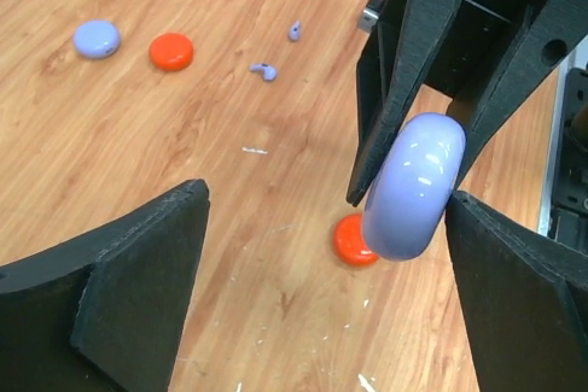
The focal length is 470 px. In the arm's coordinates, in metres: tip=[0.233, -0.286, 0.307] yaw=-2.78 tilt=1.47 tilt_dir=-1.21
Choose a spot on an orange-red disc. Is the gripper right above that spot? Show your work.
Orange-red disc: pixel (350, 249)
Spot straight below the gripper: (309, 355)
Gap right in the picture ≈ 0.033 m
Gap up in the picture ≈ 0.087 m
Picture right, in the arm's axes = (cos(yaw), sin(yaw)) = (cos(-2.78), sin(-2.78)) = (-0.935, -0.354)
Picture up, in the arm's axes = (-sin(yaw), cos(yaw)) = (0.354, -0.935)
Move = gap right · picture right + gap up · picture up = 0.033 · (-0.935, -0.354) + 0.087 · (0.354, -0.935) = (0.000, -0.093) m
New position = tip + move = (0.233, -0.286) + (0.000, -0.093) = (0.233, -0.379) m
Distance to move = √(0.000² + (-0.093)²) = 0.093 m
Lined up (within 0.02 m)? 0.093 ≥ 0.02, so no
